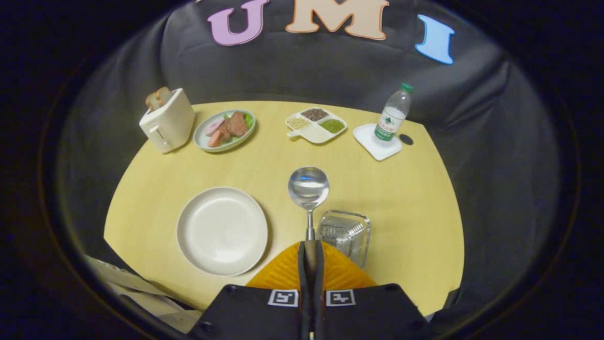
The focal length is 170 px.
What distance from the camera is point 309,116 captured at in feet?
1.795

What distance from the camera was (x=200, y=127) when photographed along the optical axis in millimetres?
506

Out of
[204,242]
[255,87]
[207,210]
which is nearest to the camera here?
[204,242]

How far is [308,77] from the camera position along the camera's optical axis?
1.961 feet

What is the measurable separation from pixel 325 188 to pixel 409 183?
346 millimetres

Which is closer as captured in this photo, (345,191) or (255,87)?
(345,191)

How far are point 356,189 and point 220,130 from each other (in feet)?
1.427

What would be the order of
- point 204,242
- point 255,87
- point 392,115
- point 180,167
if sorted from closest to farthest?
point 204,242 → point 392,115 → point 180,167 → point 255,87

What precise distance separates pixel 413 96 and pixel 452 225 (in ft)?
1.831

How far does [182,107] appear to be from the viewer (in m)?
0.457

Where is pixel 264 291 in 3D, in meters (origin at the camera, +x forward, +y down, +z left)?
(0.059, 0.065, 0.019)

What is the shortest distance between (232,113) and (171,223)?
459mm

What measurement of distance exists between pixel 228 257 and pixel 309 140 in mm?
393

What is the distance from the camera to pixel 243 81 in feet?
2.130

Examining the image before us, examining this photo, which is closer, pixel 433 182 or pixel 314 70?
pixel 433 182

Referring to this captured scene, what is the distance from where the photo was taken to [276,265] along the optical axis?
94 mm

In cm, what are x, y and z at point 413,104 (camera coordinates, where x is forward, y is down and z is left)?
(53.8, -31.9, -44.6)

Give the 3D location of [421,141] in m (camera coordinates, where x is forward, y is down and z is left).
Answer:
(0.497, -0.129, -0.425)

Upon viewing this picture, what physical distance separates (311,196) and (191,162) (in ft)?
1.484

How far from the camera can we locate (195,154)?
46.0cm

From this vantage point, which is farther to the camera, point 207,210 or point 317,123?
point 317,123

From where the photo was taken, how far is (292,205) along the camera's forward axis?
1.186 ft

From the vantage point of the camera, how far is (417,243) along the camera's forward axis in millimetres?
287
